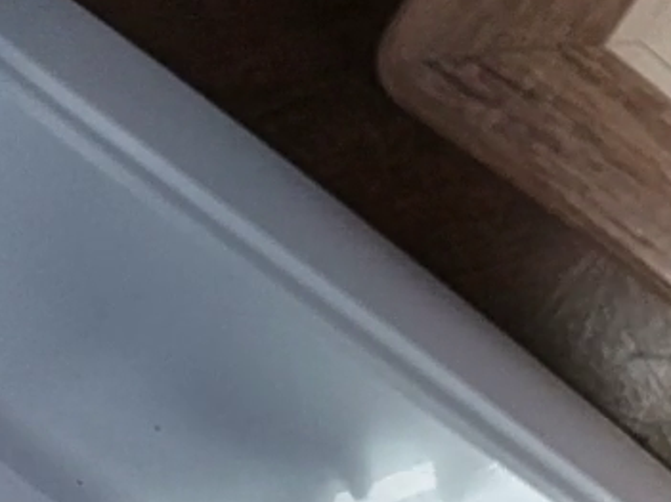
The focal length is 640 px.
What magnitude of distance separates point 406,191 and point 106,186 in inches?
1.94

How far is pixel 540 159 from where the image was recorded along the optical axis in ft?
0.245

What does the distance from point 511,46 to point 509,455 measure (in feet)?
0.154

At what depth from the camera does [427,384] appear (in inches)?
2.51

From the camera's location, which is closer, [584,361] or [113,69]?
[113,69]

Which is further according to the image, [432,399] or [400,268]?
[400,268]

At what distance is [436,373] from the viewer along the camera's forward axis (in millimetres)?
64

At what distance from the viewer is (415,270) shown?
3.86 inches

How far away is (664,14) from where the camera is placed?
0.069 meters

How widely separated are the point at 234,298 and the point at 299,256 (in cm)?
4.3

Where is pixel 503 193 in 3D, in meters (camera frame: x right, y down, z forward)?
(0.027, -0.009, 0.100)

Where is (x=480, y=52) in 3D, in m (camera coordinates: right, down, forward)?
(0.017, -0.024, 0.073)

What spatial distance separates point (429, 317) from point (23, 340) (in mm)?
78

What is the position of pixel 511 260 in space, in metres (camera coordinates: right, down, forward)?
(0.029, 0.001, 0.102)

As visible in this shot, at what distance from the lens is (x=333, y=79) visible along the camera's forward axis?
0.099 m

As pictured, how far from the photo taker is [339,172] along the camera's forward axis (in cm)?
10.2

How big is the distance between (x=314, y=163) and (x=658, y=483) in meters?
0.076

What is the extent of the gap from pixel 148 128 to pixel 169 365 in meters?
0.053

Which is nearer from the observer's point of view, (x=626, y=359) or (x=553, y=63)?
(x=553, y=63)

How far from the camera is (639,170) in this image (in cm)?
7.3

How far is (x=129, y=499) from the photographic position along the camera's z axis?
0.116 metres
